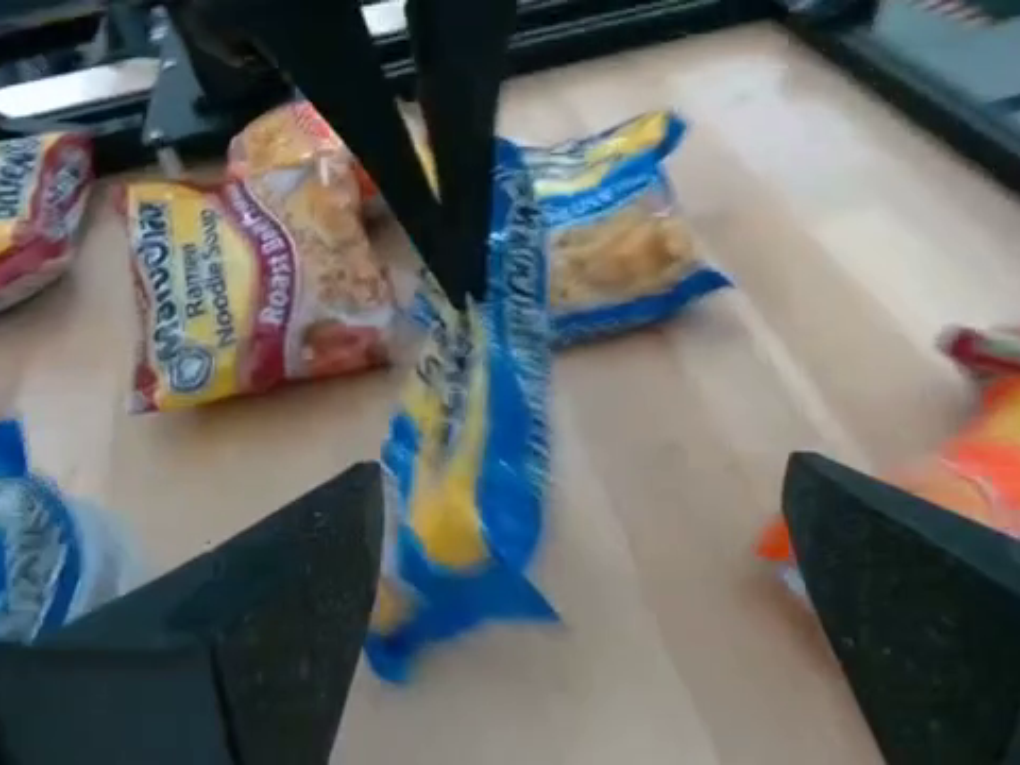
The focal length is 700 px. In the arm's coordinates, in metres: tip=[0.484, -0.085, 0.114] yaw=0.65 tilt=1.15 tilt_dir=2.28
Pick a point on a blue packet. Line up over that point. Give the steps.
Blue packet: pixel (632, 275)
Spot straight below the gripper: (607, 747)
Gap right in the picture ~ 0.026 m
Gap up in the picture ~ 0.171 m
Picture right, in the arm's axes = (cos(yaw), sin(yaw)) = (cos(0.65), sin(0.65)) = (0.796, 0.605)
Picture up, in the arm's axes = (-sin(yaw), cos(yaw)) = (-0.605, 0.796)
Move = gap right * picture right + gap up * picture up = 0.026 * (0.796, 0.605) + 0.171 * (-0.605, 0.796) = (-0.083, 0.152) m
Target = tip + move = (0.484, -0.085) + (-0.083, 0.152) = (0.401, 0.067) m
Distance to move = sqrt((-0.083)**2 + 0.152**2) = 0.173 m
Lined up before the move (within 0.02 m)? 0.173 >= 0.02, so no
